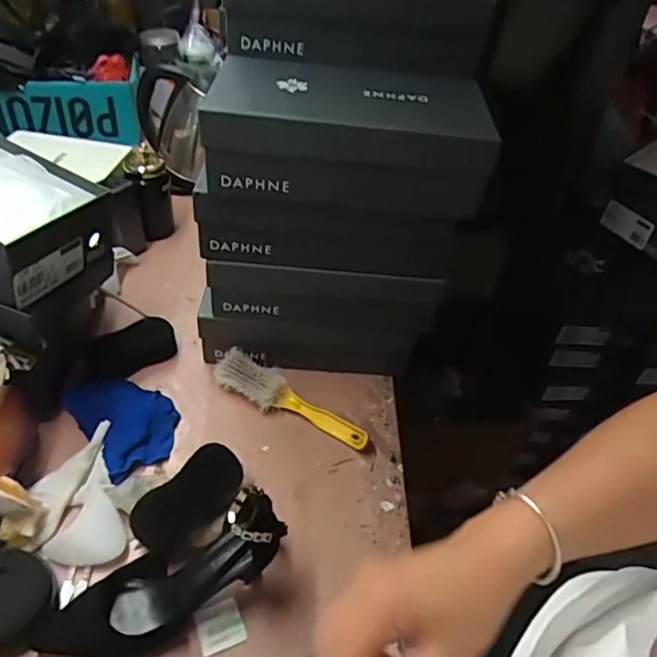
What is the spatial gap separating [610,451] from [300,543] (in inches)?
14.87

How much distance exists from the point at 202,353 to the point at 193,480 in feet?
0.75

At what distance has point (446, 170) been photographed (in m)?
0.58

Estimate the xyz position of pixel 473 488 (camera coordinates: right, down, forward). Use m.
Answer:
(0.352, 0.390, 1.363)

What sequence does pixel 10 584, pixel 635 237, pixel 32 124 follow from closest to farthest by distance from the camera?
pixel 10 584, pixel 635 237, pixel 32 124

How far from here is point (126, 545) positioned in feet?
1.97

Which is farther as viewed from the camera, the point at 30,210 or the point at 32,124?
the point at 32,124

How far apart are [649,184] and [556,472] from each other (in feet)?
2.60

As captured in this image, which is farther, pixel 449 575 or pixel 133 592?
pixel 133 592

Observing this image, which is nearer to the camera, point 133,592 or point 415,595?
point 415,595

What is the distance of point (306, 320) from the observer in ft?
2.40

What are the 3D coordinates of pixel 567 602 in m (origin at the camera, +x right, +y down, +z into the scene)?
(0.189, 0.217, 0.445)

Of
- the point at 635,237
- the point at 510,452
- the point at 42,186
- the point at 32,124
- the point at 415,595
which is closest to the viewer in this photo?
the point at 415,595

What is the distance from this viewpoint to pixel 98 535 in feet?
1.96

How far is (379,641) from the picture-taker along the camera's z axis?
0.30m

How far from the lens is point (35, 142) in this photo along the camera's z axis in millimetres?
986

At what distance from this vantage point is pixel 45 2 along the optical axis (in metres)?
1.29

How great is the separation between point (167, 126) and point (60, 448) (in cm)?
66.0

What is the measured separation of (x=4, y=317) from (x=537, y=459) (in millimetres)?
1211

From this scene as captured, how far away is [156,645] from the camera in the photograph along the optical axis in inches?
21.18

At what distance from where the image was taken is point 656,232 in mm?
1001

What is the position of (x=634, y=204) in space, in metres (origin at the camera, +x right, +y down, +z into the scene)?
(0.536, -0.218, 0.984)

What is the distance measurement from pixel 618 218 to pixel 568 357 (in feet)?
0.95
